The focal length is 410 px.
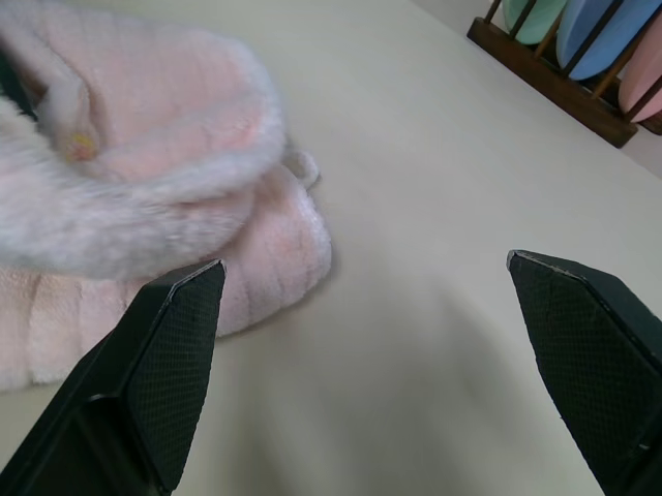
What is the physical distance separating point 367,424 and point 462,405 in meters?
0.035

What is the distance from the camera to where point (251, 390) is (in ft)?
0.418

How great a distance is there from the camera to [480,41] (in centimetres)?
44.2

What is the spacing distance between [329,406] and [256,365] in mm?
27

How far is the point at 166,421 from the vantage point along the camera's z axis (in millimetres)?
67

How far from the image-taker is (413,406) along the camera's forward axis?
13.9 cm

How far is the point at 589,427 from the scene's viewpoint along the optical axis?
71mm

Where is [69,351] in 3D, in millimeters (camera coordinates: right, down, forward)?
(-72, 29, 114)

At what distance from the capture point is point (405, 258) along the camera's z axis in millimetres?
184

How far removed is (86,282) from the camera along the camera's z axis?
0.117 m

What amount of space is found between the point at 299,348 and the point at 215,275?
0.055 metres

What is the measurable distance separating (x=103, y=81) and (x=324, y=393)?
5.99 inches

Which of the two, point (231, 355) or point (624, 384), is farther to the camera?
point (231, 355)

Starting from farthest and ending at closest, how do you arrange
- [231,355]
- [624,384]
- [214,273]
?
[231,355]
[214,273]
[624,384]

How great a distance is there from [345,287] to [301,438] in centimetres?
6.0

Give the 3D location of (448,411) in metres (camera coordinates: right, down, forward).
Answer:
(0.042, 0.056, 0.138)

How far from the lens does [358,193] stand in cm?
20.4

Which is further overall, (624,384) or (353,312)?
(353,312)

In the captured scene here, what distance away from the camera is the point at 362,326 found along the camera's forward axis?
0.155 metres

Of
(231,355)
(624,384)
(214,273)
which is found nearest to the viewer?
(624,384)

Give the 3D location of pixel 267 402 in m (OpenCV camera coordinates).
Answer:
(-0.018, 0.048, 0.127)

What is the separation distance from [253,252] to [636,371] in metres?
0.117
